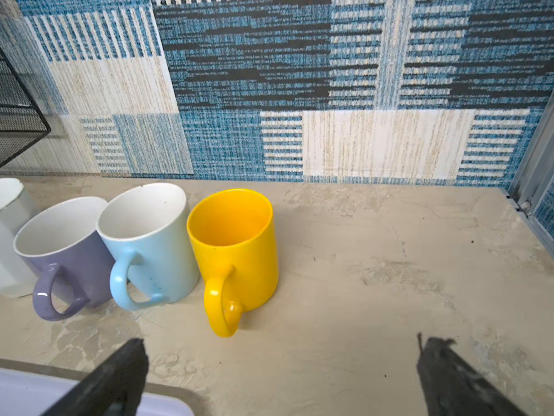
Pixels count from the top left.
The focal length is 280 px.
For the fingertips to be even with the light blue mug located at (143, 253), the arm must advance 14.2 cm.
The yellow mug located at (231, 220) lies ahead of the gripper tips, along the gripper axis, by 20.8 cm.
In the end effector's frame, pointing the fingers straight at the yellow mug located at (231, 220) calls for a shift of 5.5 cm left and 7.5 cm down.
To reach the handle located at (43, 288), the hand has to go left.
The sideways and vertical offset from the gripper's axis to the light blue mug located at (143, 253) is 12.3 cm left and 6.7 cm down.
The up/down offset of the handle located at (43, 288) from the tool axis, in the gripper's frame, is 9.0 cm down.
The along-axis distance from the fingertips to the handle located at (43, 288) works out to 12.7 cm.
